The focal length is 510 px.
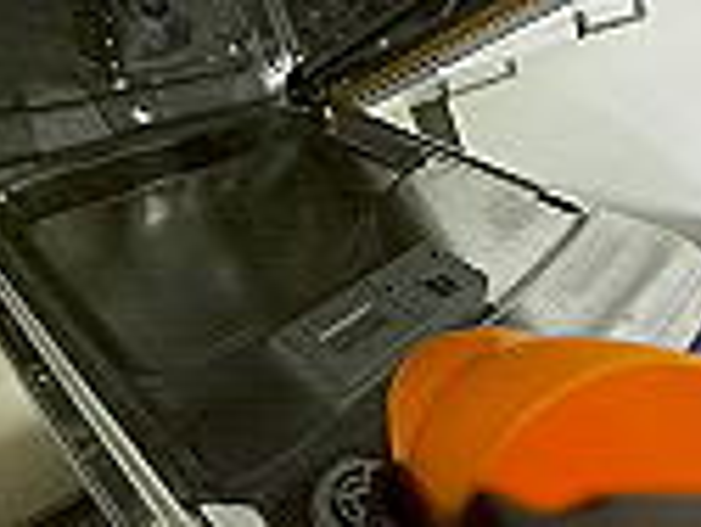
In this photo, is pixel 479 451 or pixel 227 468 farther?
pixel 227 468

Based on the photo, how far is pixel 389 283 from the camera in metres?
0.438

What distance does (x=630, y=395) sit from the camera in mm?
160

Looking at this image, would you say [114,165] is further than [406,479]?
Yes

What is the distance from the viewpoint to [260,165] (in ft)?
2.183

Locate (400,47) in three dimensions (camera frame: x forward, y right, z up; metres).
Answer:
(0.737, 0.072, 0.311)

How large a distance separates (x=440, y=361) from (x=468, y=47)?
61.7 centimetres

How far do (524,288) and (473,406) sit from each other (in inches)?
13.45

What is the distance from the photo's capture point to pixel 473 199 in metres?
0.599

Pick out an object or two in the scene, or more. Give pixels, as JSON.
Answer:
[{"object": "dishwasher", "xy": [266, 266]}]

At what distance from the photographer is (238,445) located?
1.029 feet

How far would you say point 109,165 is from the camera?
60.1 centimetres

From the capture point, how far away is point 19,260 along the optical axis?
435 millimetres

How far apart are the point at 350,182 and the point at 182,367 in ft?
1.154

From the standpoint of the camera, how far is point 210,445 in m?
0.312

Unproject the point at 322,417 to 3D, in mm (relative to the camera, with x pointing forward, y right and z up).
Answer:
(332, -19, -101)

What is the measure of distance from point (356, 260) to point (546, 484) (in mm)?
357

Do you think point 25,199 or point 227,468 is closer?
point 227,468
